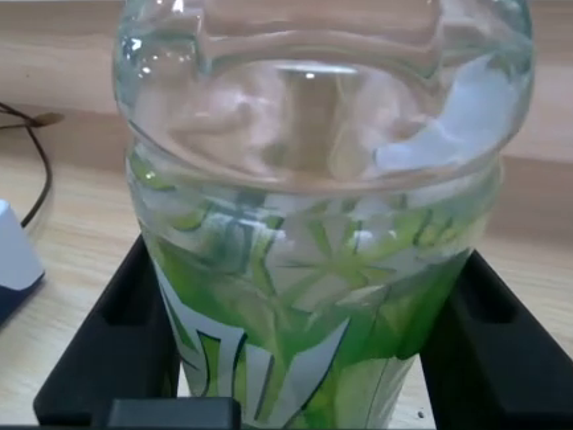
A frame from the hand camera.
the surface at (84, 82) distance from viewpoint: 57.8 cm.
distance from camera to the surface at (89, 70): 56.4 cm.
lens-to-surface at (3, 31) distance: 57.4 cm.
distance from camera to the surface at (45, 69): 58.9 cm.
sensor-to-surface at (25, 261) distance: 28.0 cm.
